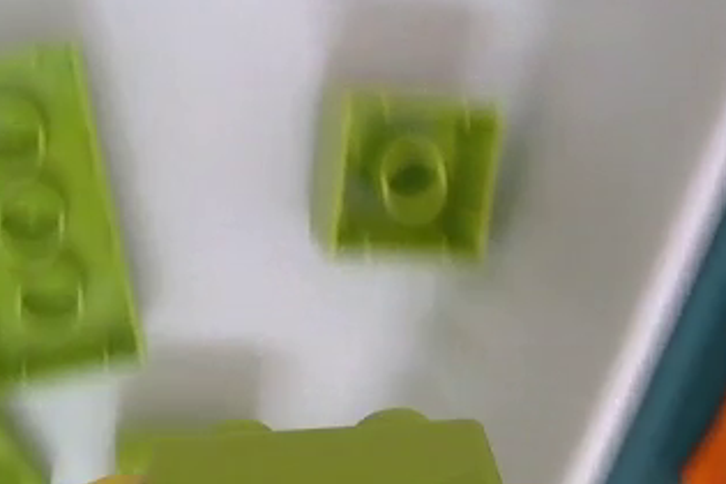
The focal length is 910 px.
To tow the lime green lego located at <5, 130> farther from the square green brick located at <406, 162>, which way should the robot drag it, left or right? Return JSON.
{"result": "left"}
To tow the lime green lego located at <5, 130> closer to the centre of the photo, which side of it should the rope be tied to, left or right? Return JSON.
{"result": "right"}
